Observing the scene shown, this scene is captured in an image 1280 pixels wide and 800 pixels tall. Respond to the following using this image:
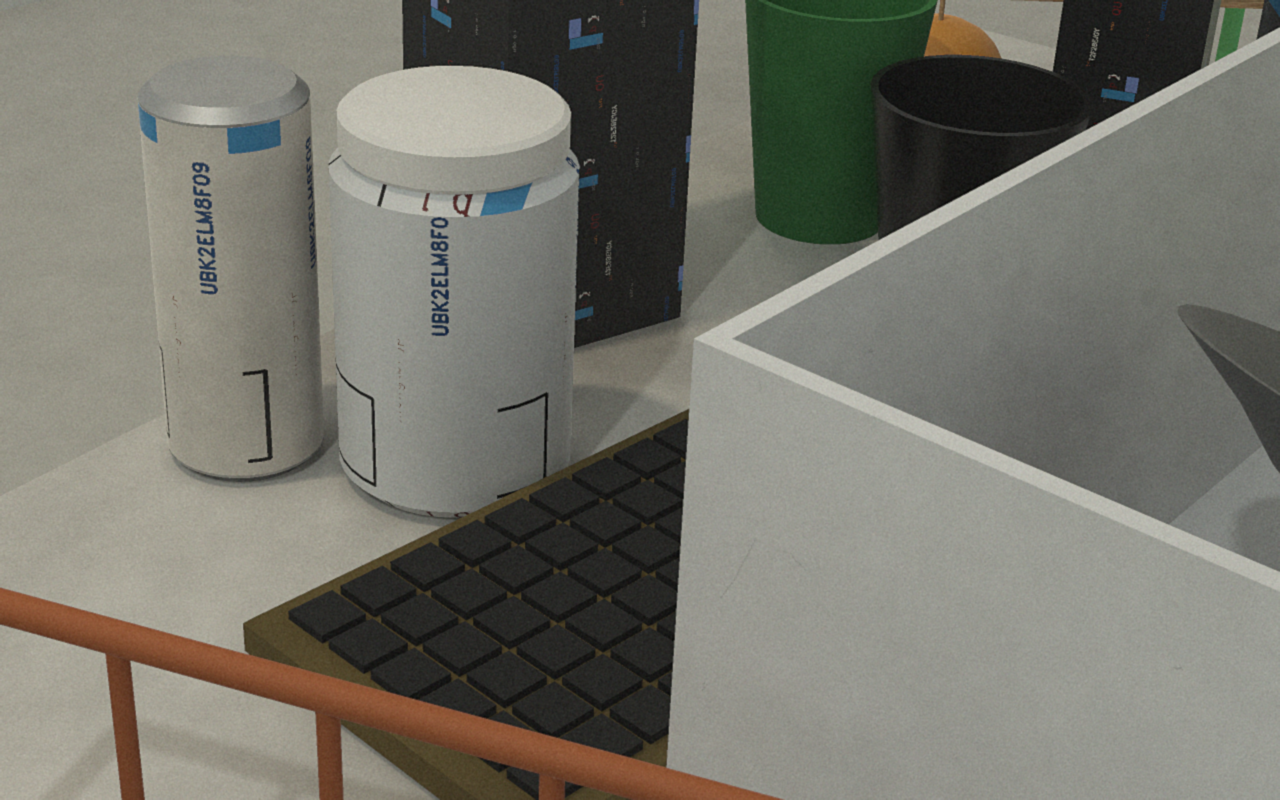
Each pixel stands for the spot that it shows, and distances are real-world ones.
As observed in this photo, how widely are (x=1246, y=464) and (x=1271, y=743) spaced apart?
0.366 metres

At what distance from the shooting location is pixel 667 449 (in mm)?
673

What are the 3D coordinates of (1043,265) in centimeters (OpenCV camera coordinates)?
(10.5, -3.5, 52.2)

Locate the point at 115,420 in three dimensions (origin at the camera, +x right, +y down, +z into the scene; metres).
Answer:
(-0.491, 0.019, 1.880)

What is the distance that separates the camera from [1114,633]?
0.372m

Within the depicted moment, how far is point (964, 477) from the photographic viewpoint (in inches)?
15.05

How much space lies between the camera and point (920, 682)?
409mm

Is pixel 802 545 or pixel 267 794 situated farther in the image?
pixel 267 794

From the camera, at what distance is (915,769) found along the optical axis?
16.51 inches

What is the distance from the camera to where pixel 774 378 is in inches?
15.97

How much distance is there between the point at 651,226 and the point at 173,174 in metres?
0.206

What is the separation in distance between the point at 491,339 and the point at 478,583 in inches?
3.05

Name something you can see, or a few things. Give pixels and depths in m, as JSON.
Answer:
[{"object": "jar", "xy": [453, 285], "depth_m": 0.613}]

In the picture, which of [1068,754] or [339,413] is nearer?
[1068,754]

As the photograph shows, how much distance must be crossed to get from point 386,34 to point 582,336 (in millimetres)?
2135

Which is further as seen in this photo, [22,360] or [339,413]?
[22,360]

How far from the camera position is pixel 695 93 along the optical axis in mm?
2672

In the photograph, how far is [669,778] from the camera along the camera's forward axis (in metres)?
0.401
